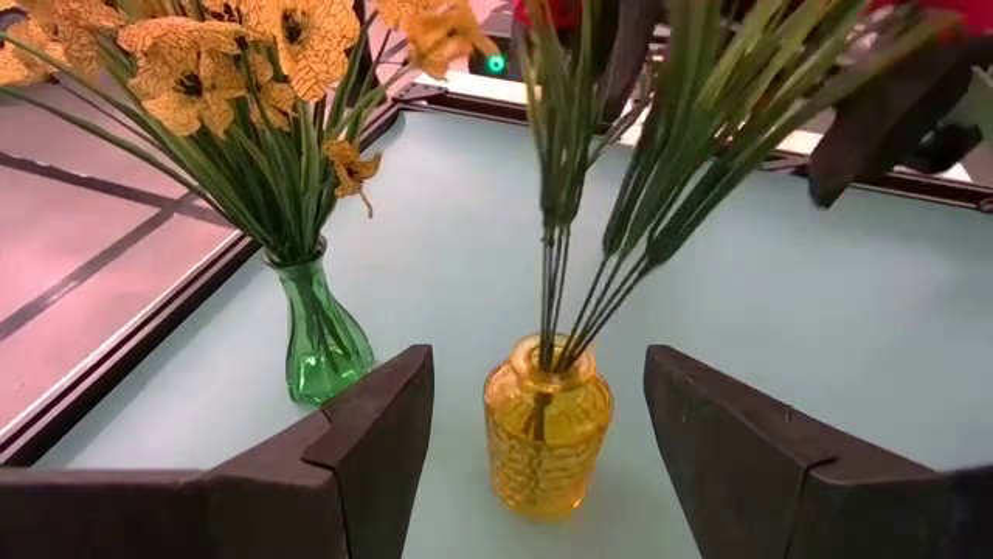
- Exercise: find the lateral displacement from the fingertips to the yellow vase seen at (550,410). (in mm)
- 14 mm to the right
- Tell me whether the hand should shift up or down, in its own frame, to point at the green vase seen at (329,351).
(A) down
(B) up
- A
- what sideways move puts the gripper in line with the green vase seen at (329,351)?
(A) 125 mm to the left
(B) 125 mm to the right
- A
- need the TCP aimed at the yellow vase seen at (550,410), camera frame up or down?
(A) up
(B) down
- B
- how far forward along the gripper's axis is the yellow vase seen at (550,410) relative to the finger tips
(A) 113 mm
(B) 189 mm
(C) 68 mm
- A
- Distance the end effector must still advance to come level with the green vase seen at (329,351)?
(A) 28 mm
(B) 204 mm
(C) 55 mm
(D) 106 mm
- B
